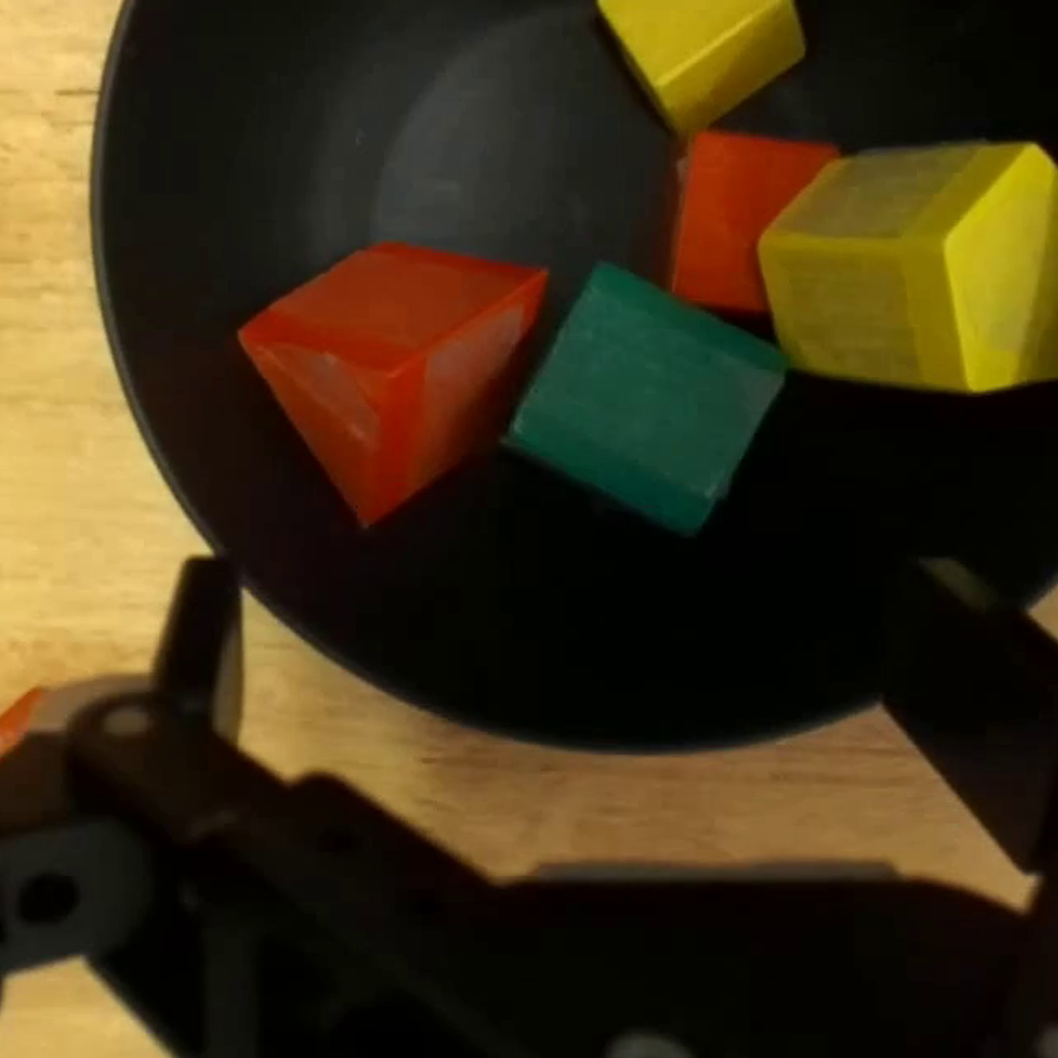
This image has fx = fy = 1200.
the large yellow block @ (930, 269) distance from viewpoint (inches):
7
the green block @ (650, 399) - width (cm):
4
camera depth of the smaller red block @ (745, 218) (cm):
23
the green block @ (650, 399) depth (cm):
22
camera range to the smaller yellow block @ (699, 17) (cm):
22
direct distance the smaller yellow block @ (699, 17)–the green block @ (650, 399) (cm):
7
